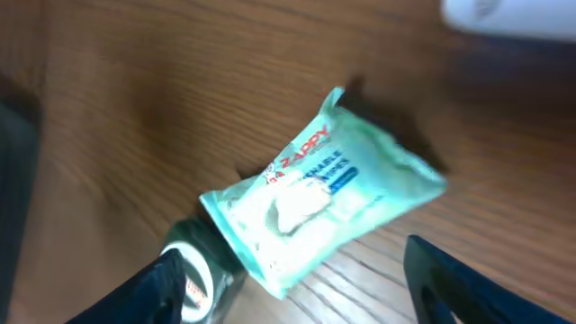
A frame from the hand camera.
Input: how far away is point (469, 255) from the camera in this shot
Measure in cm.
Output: Around 15.0 cm.
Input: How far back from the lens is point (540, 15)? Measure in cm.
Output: Around 13.3 cm.
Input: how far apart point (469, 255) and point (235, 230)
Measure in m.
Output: Around 0.131 m.
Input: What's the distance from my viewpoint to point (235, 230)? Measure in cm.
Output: Around 18.3 cm.
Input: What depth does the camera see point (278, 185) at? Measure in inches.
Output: Around 6.4 in.
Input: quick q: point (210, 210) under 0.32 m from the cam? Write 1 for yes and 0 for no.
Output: 1
